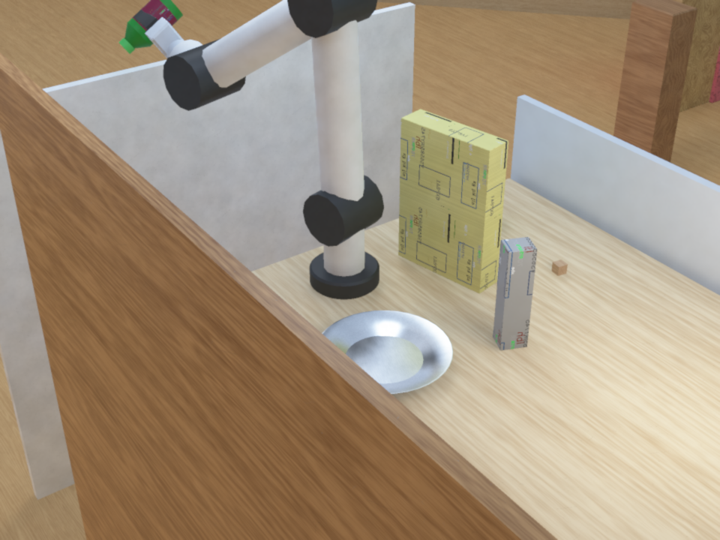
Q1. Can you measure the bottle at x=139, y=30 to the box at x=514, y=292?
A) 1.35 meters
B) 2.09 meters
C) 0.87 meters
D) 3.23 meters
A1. C

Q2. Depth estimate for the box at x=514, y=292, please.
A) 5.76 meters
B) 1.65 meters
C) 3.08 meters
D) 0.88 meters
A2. B

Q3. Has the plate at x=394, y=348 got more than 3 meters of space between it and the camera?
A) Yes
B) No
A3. B

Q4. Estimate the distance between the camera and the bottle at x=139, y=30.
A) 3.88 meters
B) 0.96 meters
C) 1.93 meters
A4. C

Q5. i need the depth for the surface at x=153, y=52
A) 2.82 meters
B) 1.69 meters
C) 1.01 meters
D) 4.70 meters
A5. D

